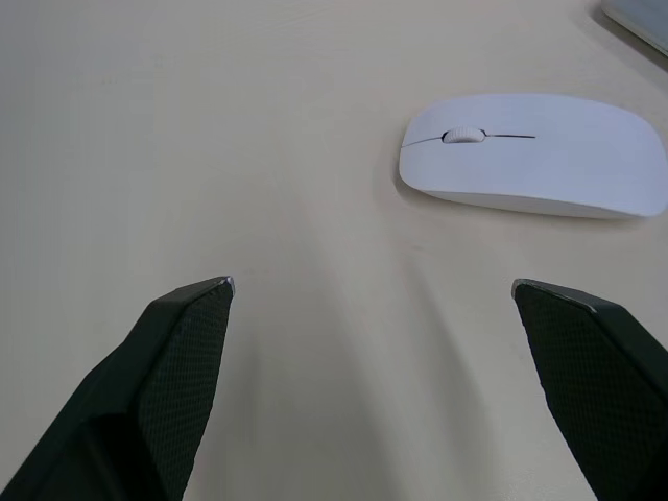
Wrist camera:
the spot at pixel <312, 309> observed depth = 17.2 cm
the spot at pixel <438, 427> z-depth = 14.1 cm
depth at the spot at pixel <425, 411> = 14.4 cm
the spot at pixel <600, 16> observed depth = 23.7 cm
the spot at pixel <595, 408> to the spot at pixel <312, 309> straight line = 11.5 cm
the spot at pixel <607, 351> observed depth = 6.7 cm
